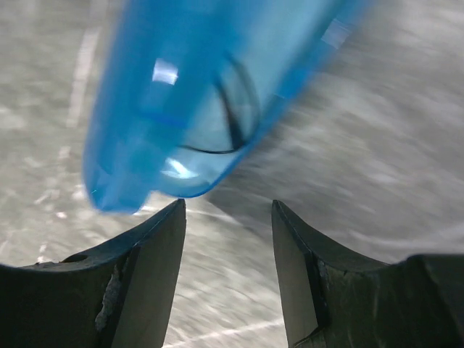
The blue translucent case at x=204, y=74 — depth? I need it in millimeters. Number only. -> 124
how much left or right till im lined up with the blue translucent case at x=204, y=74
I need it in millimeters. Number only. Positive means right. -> -9
